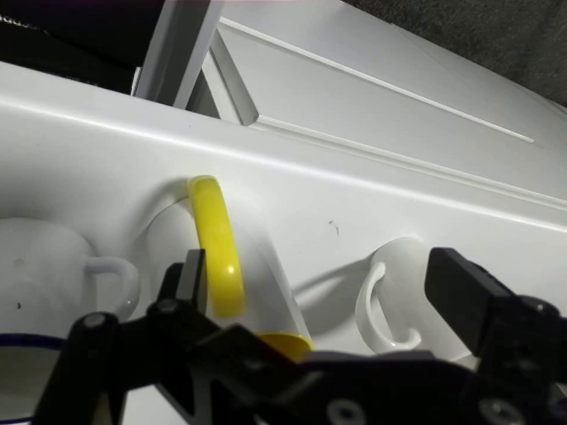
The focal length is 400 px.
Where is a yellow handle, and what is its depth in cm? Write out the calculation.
Location: (206, 198)
Edge pixels: (203, 176), (231, 316)
Size in pixels = √((231 - 203)² + (316 - 176)²) = 143 px
Actual size ≈ 7.0 cm
Distance = focal length · actual size / size in pixels = 400 · 7.0 / 143 = 19.6 cm
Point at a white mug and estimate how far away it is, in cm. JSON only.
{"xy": [25, 269], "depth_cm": 20.0}
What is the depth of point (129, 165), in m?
0.217
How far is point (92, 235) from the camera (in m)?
0.248
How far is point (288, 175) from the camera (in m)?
0.251
